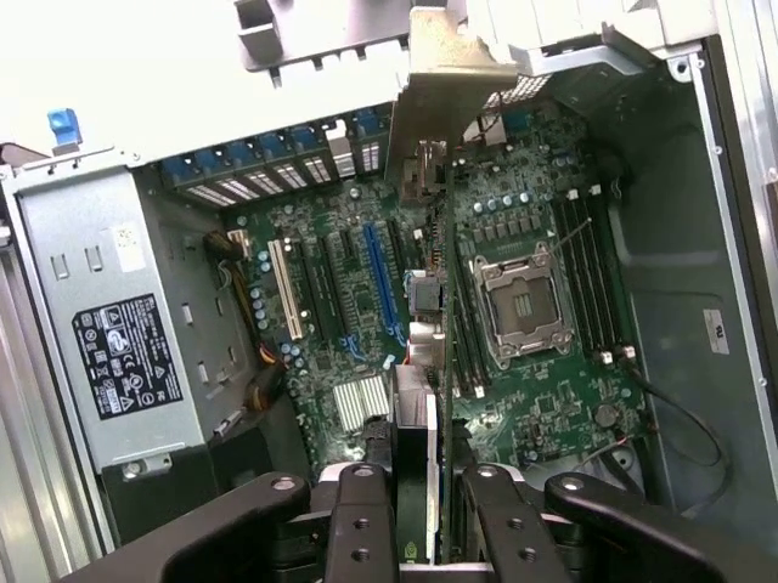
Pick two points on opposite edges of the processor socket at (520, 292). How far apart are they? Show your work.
Physical size ≈ 8.2 cm
Edges: (513, 260), (533, 351)
Size in the image = √((533 − 513)² + (351 − 260)²) = 93 px
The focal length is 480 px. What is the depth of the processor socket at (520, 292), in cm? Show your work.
Distance = focal length × physical size / size in the image = 480 × 8.2 / 93 = 42.3 cm
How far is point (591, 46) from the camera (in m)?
0.282
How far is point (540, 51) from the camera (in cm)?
27.8
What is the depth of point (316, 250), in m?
0.413
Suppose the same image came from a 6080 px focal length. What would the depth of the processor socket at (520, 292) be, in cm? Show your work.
Distance = focal length × physical size / size in the image = 6080 × 8.2 / 93 = 536.1 cm
